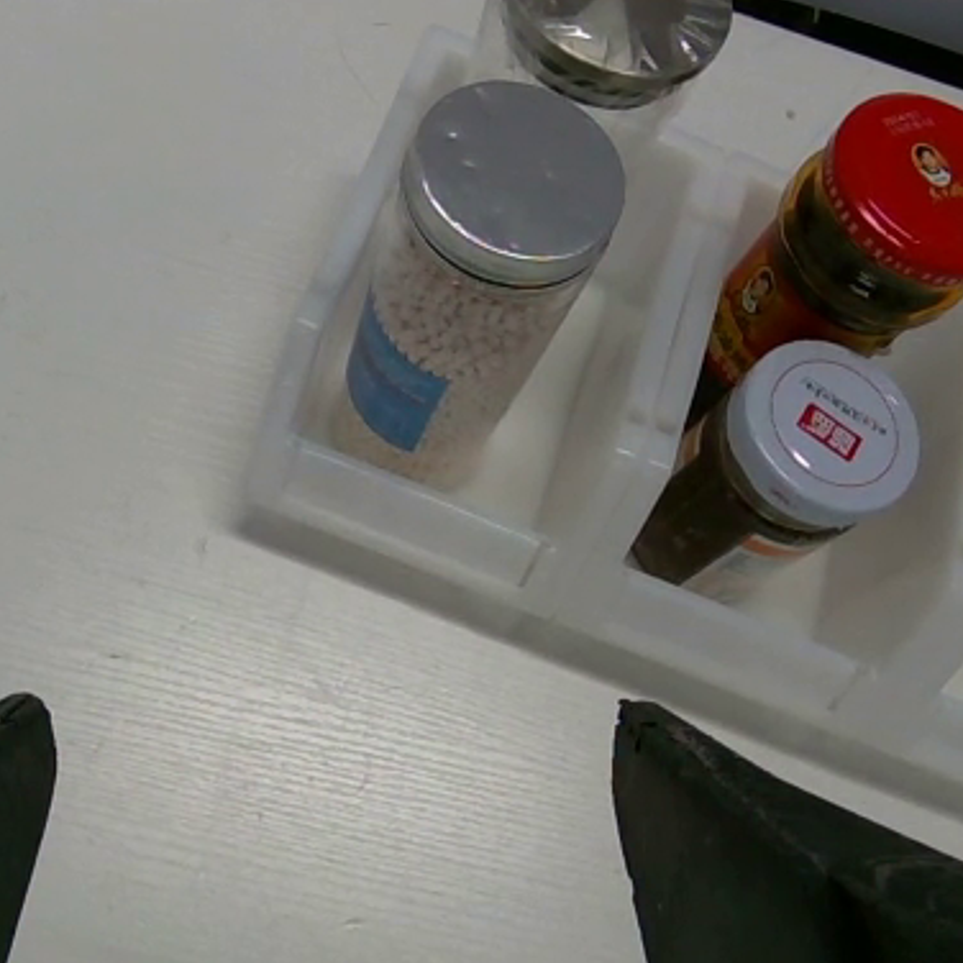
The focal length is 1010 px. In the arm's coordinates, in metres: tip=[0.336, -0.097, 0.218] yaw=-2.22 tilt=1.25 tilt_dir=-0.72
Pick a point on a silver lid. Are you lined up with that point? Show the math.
Silver lid: at (513, 175)
Where the gripper would land, going straight down: (227, 863)
Gap right in the image ≈ 0.052 m
Gap up in the image ≈ 0.155 m
Image right, in the arm's axes = (cos(yaw), sin(yaw)) = (cos(-2.22), sin(-2.22)) = (-0.605, -0.797)
Image up, in the arm's axes = (-sin(yaw), cos(yaw)) = (0.797, -0.605)
Move = gap right × image right + gap up × image up = 0.052 × (-0.605, -0.797) + 0.155 × (0.797, -0.605) = (0.092, -0.135) m
Goal = tip + move = (0.336, -0.097) + (0.092, -0.135) = (0.428, -0.232) m
Length of the move = √(0.092² + (-0.135)²) = 0.163 m
Lined up (within 0.02 m)? 0.163 ≥ 0.02, so no
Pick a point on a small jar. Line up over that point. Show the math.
Small jar: at (495, 231)
Where the gripper would land, going straight down: (227, 863)
Gap right in the image ≈ 0.047 m
Gap up in the image ≈ 0.138 m
Image right, in the arm's axes = (cos(yaw), sin(yaw)) = (cos(-2.22), sin(-2.22)) = (-0.605, -0.797)
Image up, in the arm's axes = (-sin(yaw), cos(yaw)) = (0.797, -0.605)
Move = gap right × image right + gap up × image up = 0.047 × (-0.605, -0.797) + 0.138 × (0.797, -0.605) = (0.082, -0.121) m
Goal = tip + move = (0.336, -0.097) + (0.082, -0.121) = (0.418, -0.218) m
Length of the move = √(0.082² + (-0.121)²) = 0.146 m
Lined up to begin with (within 0.02 m)? 0.146 ≥ 0.02, so no
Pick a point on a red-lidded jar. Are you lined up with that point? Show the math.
Red-lidded jar: at (910, 211)
Where the gripper would land, going straight down: (227, 863)
Gap right in the image ≈ 0.178 m
Gap up in the image ≈ 0.175 m
Image right, in the arm's axes = (cos(yaw), sin(yaw)) = (cos(-2.22), sin(-2.22)) = (-0.605, -0.797)
Image up, in the arm's axes = (-sin(yaw), cos(yaw)) = (0.797, -0.605)
Move = gap right × image right + gap up × image up = 0.178 × (-0.605, -0.797) + 0.175 × (0.797, -0.605) = (0.032, -0.248) m
Goal = tip + move = (0.336, -0.097) + (0.032, -0.248) = (0.368, -0.345) m
Length of the move = √(0.032² + (-0.248)²) = 0.250 m
Lined up (within 0.02 m)? 0.250 ≥ 0.02, so no
